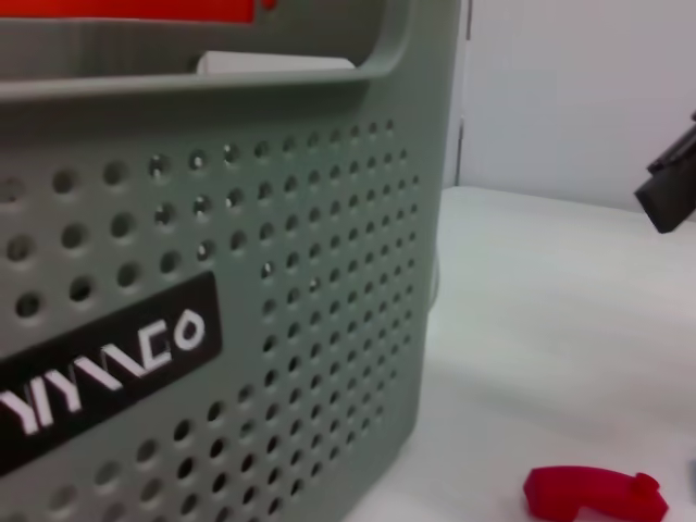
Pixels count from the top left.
Could you estimate how far the surface at (459, 94) is from the camera?
1: 20.2 cm
2: 77.2 cm
3: 31.6 cm
4: 49.4 cm

2

Could you estimate how far the surface at (371, 221) is from the camera?
1: 5.9 cm
2: 39.3 cm
3: 20.8 cm
4: 11.1 cm

3

Could you estimate how far the surface at (582, 355) is from the camera?
1: 56.2 cm
2: 37.6 cm
3: 84.0 cm

2

